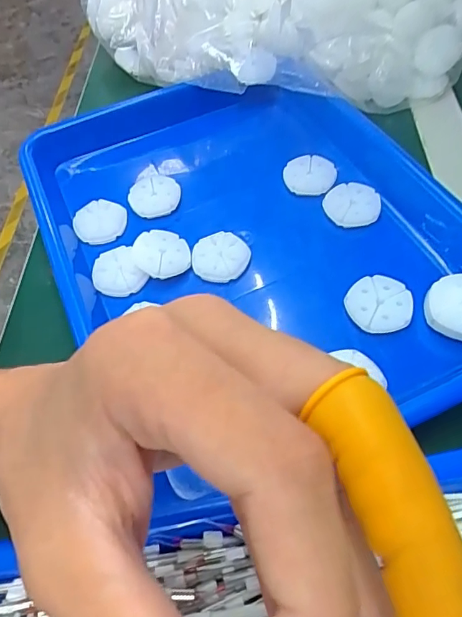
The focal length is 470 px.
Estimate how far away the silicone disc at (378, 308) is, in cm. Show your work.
Edge pixels: (343, 304), (413, 304)
True size ≈ 4.1 cm
Size in the image = 413 − 343 = 70 px
Distance from the camera = focal length × true size / size in the image = 470 × 4.1 / 70 = 27.5 cm
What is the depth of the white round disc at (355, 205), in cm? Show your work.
Edge pixels: (322, 205), (381, 205)
True size ≈ 4.1 cm
Size in the image = 381 − 322 = 59 px
Distance from the camera = focal length × true size / size in the image = 470 × 4.1 / 59 = 32.7 cm
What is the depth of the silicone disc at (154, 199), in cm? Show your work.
Edge pixels: (127, 196), (181, 196)
True size ≈ 4.0 cm
Size in the image = 181 − 127 = 54 px
Distance from the camera = focal length × true size / size in the image = 470 × 4.0 / 54 = 34.8 cm
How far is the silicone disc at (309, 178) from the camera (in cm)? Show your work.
Edge pixels: (282, 175), (337, 175)
True size ≈ 4.0 cm
Size in the image = 337 − 282 = 55 px
Distance from the camera = focal length × true size / size in the image = 470 × 4.0 / 55 = 34.2 cm
